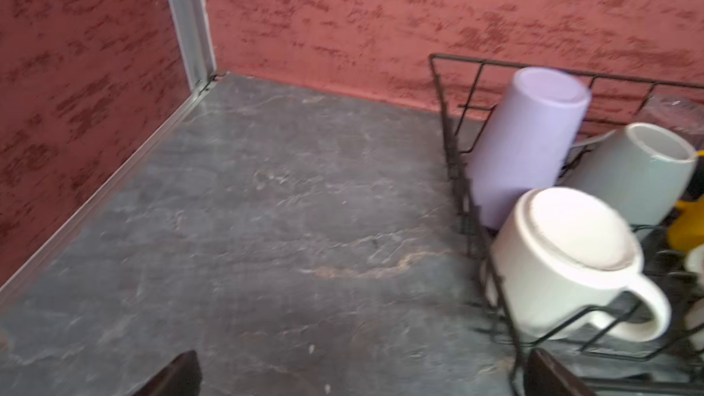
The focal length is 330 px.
gripper pushed 14 cm where it points... still short of the white mug at <567, 255>?
A. Yes
B. No
Answer:
B. No
how far ahead along the gripper direction is the lavender tumbler
A. 37.3 cm
B. 72.5 cm
C. 19.2 cm
D. 141.1 cm
Answer:
C. 19.2 cm
Estimate how far the lavender tumbler sits to the left or right of the gripper tips.
A. left: 14.0 cm
B. right: 14.0 cm
Answer:
B. right: 14.0 cm
In this picture, the white mug at <567, 255> is left of the gripper or right?
A. left
B. right
Answer:
B. right
